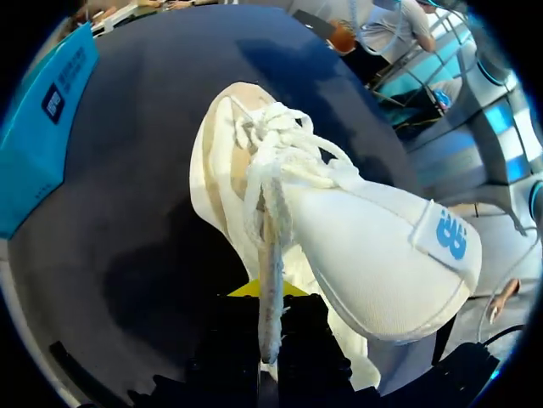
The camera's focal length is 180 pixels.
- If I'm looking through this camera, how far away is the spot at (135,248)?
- 14.5 centimeters
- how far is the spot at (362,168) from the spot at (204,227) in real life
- 24.6 centimeters
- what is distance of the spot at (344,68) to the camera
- 34.0 centimeters
